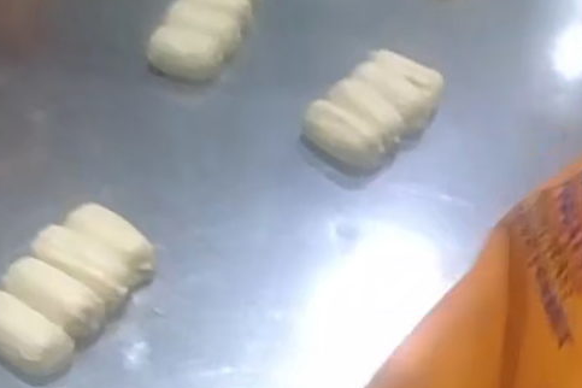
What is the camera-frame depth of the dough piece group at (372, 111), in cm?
75.4
